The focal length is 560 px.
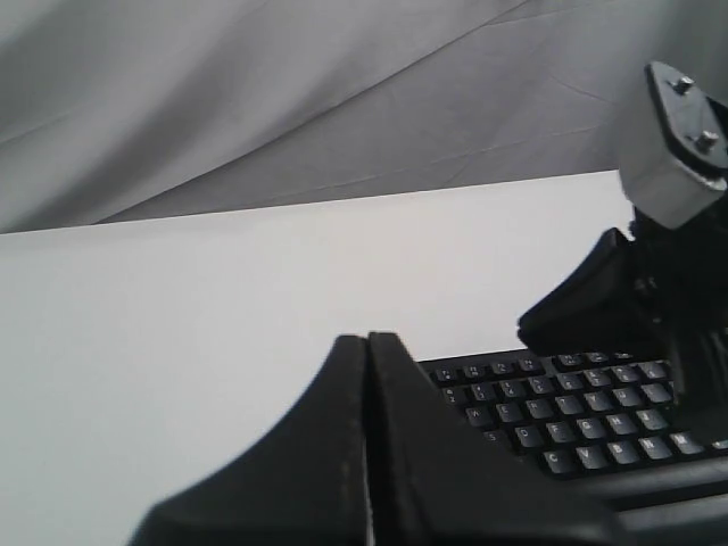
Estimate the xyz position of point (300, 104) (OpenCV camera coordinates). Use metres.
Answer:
(-0.101, -0.238, 0.927)

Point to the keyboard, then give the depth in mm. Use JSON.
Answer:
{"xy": [592, 420], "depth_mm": 339}

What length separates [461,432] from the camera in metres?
0.077

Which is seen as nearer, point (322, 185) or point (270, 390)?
point (270, 390)

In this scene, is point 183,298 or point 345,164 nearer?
point 183,298

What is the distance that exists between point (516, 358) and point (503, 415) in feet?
0.165

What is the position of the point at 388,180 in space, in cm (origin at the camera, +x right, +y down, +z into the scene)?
(5.0, -12.6, 104.5)

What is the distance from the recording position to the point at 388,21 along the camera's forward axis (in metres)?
0.888

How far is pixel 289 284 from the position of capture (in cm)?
50.7

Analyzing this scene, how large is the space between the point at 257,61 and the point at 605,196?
0.551 meters

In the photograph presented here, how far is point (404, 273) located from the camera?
1.688 ft

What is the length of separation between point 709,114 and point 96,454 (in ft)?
1.225

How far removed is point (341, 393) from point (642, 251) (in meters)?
0.199

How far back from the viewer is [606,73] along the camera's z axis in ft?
3.322

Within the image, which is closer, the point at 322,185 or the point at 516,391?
the point at 516,391

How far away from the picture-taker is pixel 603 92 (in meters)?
1.031

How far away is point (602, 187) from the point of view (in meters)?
0.646

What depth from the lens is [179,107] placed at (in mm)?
885
